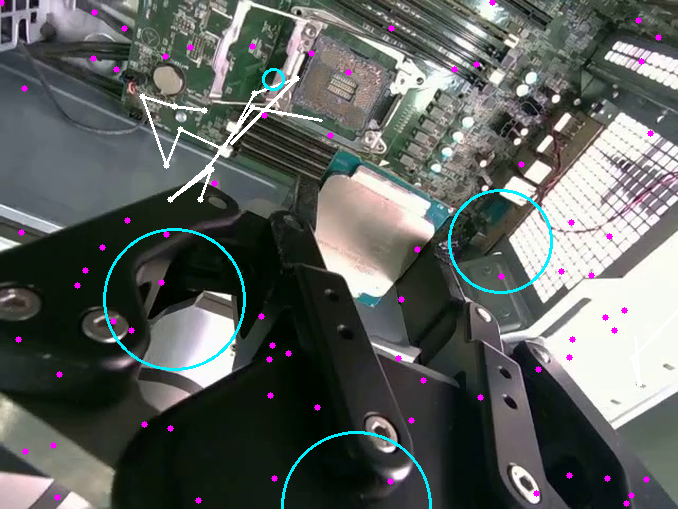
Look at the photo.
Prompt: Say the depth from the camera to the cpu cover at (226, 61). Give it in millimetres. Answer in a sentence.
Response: The cpu cover at (226, 61) is at a depth of 242 mm.

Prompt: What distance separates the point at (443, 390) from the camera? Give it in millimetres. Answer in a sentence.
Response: Looking through the camera, the point at (443, 390) is about 86 mm away.

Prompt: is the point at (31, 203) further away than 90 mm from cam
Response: yes

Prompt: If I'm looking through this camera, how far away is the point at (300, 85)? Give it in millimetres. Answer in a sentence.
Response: From the viewpoint of this photo, the point at (300, 85) is 296 mm away.

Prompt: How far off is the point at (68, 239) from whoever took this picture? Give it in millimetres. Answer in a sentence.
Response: Relative to the camera, the point at (68, 239) sits at a depth of 73 mm.

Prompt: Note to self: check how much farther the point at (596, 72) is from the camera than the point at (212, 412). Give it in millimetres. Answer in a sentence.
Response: The depth gap between the point at (212, 412) and the farther point at (596, 72) is 214 mm.

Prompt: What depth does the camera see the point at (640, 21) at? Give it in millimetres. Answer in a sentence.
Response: In camera coordinates, the point at (640, 21) has a depth of 246 mm.

